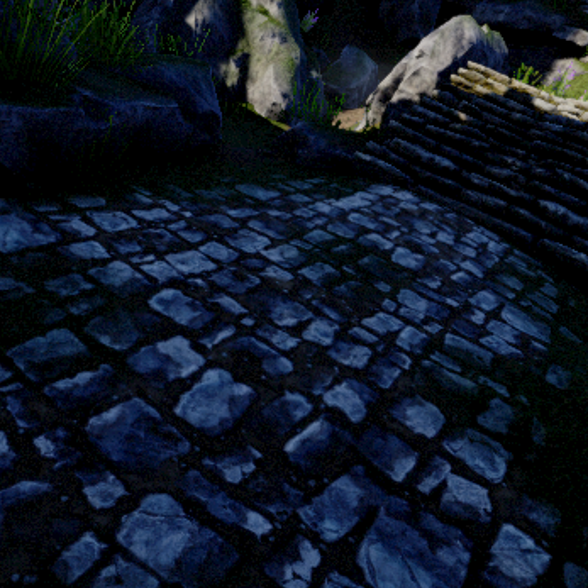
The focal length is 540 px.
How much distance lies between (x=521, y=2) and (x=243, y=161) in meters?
15.6

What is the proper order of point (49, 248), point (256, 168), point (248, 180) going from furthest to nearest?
point (256, 168)
point (248, 180)
point (49, 248)

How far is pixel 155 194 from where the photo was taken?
14.9 feet

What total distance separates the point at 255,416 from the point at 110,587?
3.62 feet

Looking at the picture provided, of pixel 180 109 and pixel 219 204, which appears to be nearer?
pixel 219 204

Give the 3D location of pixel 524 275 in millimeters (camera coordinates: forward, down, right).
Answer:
(5640, -222, 2296)

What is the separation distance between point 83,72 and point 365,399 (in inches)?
154

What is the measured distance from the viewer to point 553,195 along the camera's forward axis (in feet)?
23.7

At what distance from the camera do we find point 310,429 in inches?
109

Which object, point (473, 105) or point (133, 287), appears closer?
point (133, 287)

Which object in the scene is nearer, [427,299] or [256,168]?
[427,299]

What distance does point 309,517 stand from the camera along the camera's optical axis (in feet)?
7.74

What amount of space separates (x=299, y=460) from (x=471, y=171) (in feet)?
20.2

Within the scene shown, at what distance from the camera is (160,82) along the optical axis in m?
5.83

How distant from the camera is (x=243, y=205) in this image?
198 inches

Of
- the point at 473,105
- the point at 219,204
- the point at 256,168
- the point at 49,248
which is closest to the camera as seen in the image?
the point at 49,248

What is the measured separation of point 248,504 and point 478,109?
26.5 ft

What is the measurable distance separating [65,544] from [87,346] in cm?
107

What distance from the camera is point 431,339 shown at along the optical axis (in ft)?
12.5

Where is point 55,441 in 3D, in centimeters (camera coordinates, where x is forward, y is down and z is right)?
(215, 57, -94)

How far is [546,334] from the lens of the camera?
4573 millimetres

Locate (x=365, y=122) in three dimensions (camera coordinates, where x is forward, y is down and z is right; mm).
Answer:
(10358, -3367, 1364)

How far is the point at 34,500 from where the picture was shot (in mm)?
1894
